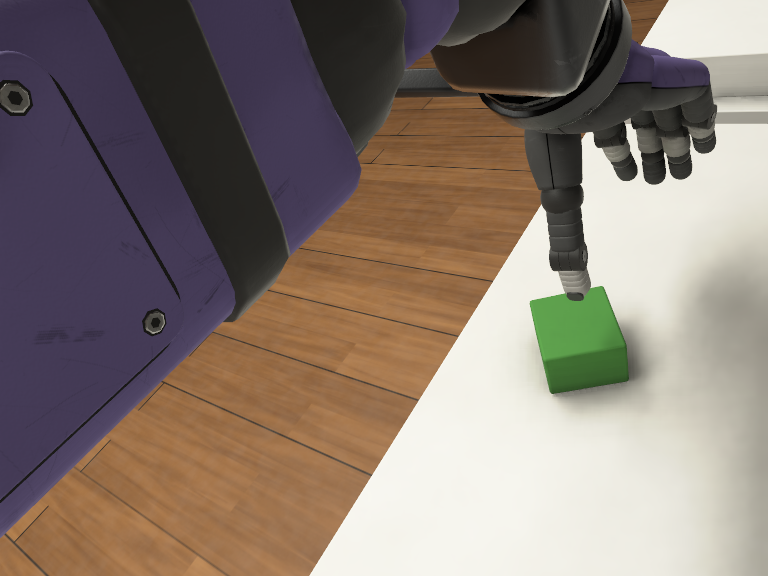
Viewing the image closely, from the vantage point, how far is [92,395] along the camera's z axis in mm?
83

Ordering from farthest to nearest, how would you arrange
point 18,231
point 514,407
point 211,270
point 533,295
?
point 533,295, point 514,407, point 211,270, point 18,231

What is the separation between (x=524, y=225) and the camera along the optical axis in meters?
1.966

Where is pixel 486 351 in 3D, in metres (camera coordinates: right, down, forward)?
(0.076, 0.047, 0.424)

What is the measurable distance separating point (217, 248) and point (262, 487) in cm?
153.6

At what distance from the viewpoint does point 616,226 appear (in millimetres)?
479

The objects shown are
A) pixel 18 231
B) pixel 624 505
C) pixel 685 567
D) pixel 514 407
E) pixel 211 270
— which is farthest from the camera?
pixel 514 407

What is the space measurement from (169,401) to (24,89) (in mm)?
1961

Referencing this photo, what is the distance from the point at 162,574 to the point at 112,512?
299mm

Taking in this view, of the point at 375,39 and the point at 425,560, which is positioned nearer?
the point at 375,39

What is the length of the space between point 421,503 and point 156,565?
1360 mm

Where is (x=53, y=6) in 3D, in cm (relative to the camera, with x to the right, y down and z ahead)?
(-4.3, -3.6, 7.4)

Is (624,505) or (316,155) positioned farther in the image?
(624,505)

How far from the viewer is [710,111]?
0.315m

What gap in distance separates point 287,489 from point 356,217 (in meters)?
1.187

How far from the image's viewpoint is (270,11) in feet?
0.345

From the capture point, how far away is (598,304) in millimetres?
376

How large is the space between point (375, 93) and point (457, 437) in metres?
0.286

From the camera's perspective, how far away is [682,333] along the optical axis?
382mm

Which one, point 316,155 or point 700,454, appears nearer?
point 316,155

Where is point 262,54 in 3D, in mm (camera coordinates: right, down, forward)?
(-22, -42, 105)

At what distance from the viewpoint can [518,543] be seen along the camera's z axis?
0.317m

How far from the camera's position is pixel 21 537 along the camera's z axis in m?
1.647
